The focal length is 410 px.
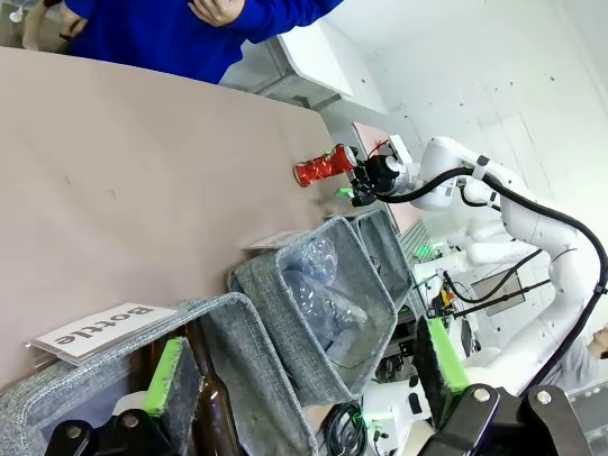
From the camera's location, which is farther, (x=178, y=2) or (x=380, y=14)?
(x=380, y=14)

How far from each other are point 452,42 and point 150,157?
3246 mm

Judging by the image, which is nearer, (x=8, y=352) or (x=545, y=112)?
(x=8, y=352)

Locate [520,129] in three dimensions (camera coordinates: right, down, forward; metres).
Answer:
(1.733, -0.782, 2.876)

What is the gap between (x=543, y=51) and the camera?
8.827 ft

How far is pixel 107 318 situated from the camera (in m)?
0.328

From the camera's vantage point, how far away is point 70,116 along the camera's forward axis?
0.385m

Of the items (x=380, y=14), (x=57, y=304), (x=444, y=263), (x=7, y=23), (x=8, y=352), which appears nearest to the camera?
(x=8, y=352)

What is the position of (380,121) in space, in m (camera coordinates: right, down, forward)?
(0.657, -0.906, 3.371)

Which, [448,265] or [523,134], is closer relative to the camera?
[448,265]

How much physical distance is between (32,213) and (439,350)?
13.84 inches

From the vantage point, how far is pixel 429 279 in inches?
76.34

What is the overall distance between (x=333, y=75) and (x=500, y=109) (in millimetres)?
2055

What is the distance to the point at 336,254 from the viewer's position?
29.53 inches

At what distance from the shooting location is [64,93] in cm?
38.7

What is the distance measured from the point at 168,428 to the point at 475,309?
8.039 ft

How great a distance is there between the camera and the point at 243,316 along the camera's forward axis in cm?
42.4

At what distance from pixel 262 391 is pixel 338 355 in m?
0.257

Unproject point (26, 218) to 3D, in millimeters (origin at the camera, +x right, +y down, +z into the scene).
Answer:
(-247, -9, 305)

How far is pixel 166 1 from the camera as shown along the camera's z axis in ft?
2.194

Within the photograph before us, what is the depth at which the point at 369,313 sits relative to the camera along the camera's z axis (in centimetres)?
74.6

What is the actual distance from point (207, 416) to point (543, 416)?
33.3cm

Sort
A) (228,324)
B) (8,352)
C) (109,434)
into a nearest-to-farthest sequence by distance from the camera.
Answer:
(109,434)
(8,352)
(228,324)
